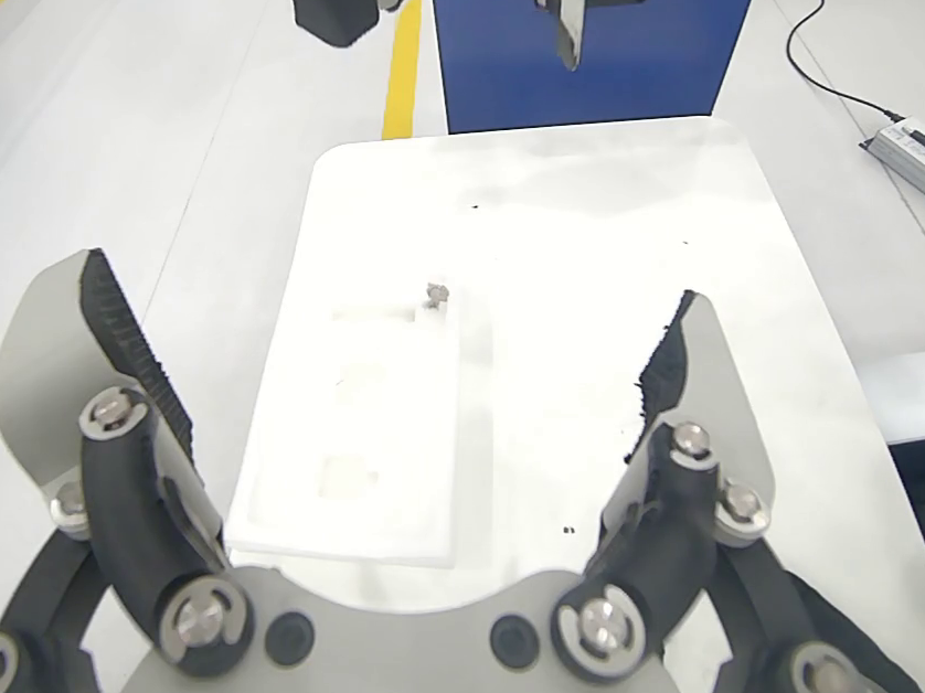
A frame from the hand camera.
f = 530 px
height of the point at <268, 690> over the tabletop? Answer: Its height is 45.0 cm.
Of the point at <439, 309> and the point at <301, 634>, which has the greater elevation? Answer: The point at <301, 634> is higher.
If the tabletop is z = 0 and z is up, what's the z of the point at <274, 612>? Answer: Its height is 44.7 cm.
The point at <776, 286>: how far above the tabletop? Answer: It's 0.0 cm up.
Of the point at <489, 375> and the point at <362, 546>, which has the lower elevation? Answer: It's the point at <489, 375>.
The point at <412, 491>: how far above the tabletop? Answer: It's 3.8 cm up.
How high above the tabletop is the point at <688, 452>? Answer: It's 42.8 cm up.
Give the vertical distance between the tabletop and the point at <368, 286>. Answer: Its height is 3.3 cm.
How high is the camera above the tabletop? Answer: It's 51.4 cm up.
